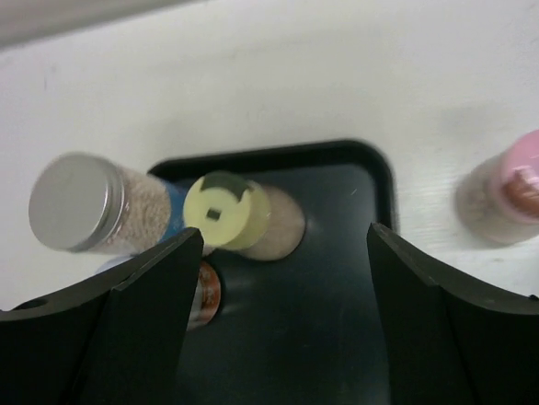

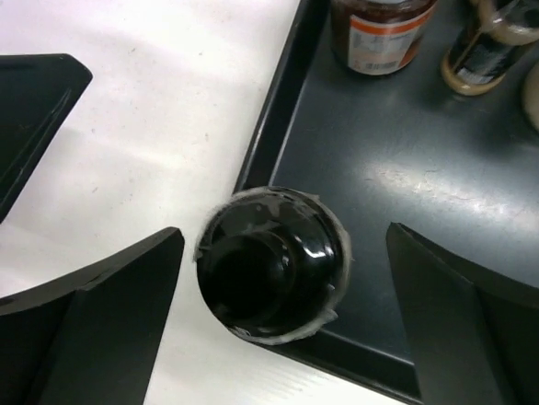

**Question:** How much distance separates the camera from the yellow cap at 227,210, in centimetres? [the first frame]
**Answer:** 22.3 cm

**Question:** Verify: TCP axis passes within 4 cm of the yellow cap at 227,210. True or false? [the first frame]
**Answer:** false

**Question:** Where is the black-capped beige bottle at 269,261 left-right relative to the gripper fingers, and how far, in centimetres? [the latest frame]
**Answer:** left: 0.3 cm

